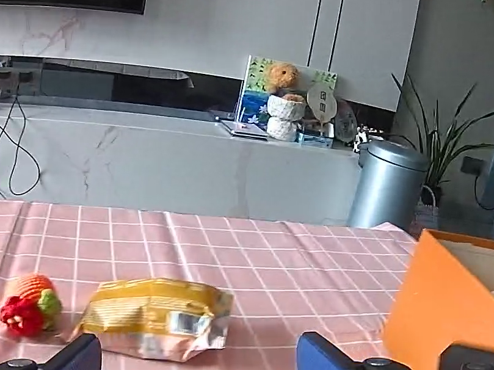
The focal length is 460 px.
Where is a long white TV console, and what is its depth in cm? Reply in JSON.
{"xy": [73, 149], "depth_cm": 146.7}
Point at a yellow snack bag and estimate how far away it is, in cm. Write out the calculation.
Position in the image: (158, 316)
Edges: (84, 309), (226, 327)
Size in the image = √((226 − 84)² + (327 − 309)²) = 143 px
Physical size ≈ 10.9 cm
Depth = focal length × physical size / size in the image = 460 × 10.9 / 143 = 35.1 cm
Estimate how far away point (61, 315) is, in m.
0.361
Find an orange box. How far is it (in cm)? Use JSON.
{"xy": [442, 308], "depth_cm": 31.5}
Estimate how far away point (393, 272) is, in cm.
54.3
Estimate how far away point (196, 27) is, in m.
1.594
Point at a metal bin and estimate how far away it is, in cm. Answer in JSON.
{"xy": [385, 186], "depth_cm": 152.0}
